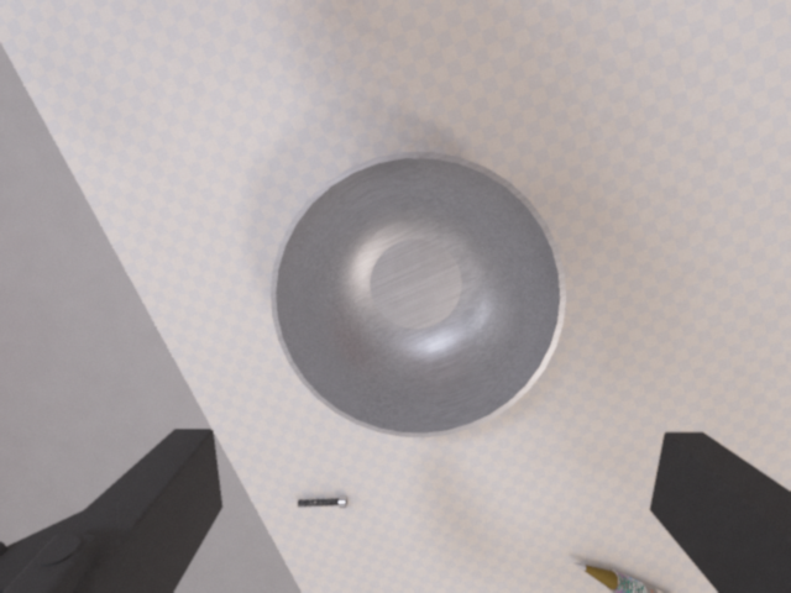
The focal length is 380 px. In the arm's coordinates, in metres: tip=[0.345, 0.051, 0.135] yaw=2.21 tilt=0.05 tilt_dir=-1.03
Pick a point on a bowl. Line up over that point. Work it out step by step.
Bowl: pixel (418, 294)
Where the gripper would land: (424, 297)
Gap right in the picture ≈ -0.004 m
Gap up in the picture ≈ 0.003 m
Picture right, in the arm's axes = (cos(yaw), sin(yaw)) = (cos(2.21), sin(2.21)) = (-0.597, 0.803)
Picture up, in the arm's axes = (-sin(yaw), cos(yaw)) = (-0.803, -0.597)
Move = gap right · picture right + gap up · picture up = -0.004 · (-0.597, 0.803) + 0.003 · (-0.803, -0.597) = (0.000, -0.005) m
New position = tip + move = (0.345, 0.051) + (0.000, -0.005) = (0.345, 0.046) m
Length of the move = √(0.000² + (-0.005)²) = 0.005 m
Lined up before moving (within 0.02 m)? 0.005 < 0.02, so yes
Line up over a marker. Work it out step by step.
Marker: pixel (617, 581)
Where the gripper would land: (424, 297)
Gap right in the picture ≈ 0.156 m
Gap up in the picture ≈ -0.222 m
Picture right, in the arm's axes = (cos(yaw), sin(yaw)) = (cos(2.21), sin(2.21)) = (-0.597, 0.803)
Picture up, in the arm's axes = (-sin(yaw), cos(yaw)) = (-0.803, -0.597)
Move = gap right · picture right + gap up · picture up = 0.156 · (-0.597, 0.803) + (-0.222) · (-0.803, -0.597) = (0.085, 0.258) m
New position = tip + move = (0.345, 0.051) + (0.085, 0.258) = (0.430, 0.309) m
Length of the move = √(0.085² + 0.258²) = 0.272 m
Lined up before moving (within 0.02 m)? 0.272 ≥ 0.02, so no
